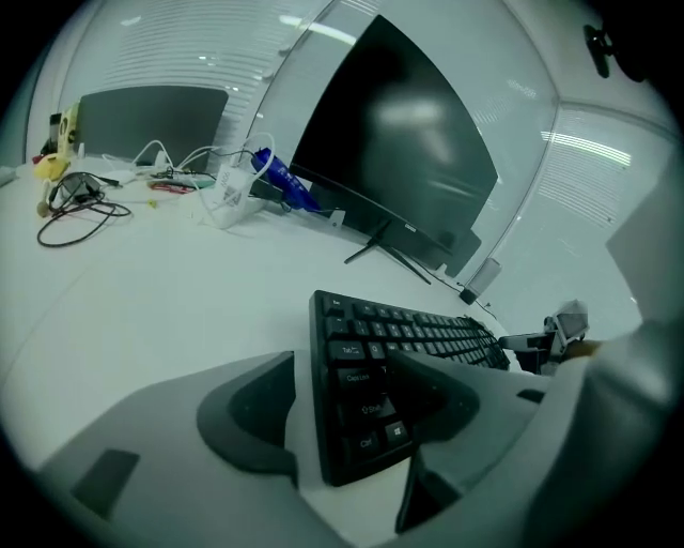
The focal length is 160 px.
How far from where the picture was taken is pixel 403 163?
0.898 ft

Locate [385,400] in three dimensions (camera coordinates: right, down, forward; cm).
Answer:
(2.6, 7.6, 8.0)

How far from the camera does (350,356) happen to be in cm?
8.9

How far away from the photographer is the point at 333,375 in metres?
0.082

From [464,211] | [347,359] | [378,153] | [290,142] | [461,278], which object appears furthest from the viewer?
[461,278]

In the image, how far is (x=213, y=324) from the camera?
10.6 centimetres

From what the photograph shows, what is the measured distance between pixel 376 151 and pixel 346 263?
0.216m

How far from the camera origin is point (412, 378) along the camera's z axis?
0.065 m

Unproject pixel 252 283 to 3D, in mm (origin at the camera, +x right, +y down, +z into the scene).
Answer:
(-96, 10, 162)

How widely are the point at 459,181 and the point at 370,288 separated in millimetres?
391

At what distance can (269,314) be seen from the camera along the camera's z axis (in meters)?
0.143

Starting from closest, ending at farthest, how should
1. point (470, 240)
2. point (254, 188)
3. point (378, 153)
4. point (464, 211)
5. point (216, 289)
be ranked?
1. point (216, 289)
2. point (378, 153)
3. point (254, 188)
4. point (464, 211)
5. point (470, 240)

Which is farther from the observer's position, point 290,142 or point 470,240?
point 470,240

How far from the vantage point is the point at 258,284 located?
0.164 m

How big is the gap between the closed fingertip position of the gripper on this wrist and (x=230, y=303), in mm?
114

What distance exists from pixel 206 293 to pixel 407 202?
0.387 m

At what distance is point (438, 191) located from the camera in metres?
0.344

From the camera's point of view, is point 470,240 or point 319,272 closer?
point 319,272

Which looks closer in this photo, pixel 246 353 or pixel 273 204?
pixel 246 353

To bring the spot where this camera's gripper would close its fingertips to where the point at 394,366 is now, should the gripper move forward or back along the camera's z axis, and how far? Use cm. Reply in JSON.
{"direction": "back", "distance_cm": 3.2}

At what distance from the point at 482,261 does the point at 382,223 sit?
76.8 cm

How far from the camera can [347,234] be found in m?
0.469

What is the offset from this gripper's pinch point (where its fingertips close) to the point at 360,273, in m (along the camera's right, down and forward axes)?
(0.028, -0.054, 0.193)

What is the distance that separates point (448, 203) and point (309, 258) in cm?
40.5

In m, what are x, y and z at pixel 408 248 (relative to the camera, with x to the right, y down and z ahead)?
(0.257, -0.095, 0.590)

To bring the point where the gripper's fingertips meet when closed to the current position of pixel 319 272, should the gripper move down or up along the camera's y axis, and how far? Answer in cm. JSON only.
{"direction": "up", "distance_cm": 5.5}

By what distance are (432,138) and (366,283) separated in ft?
1.115
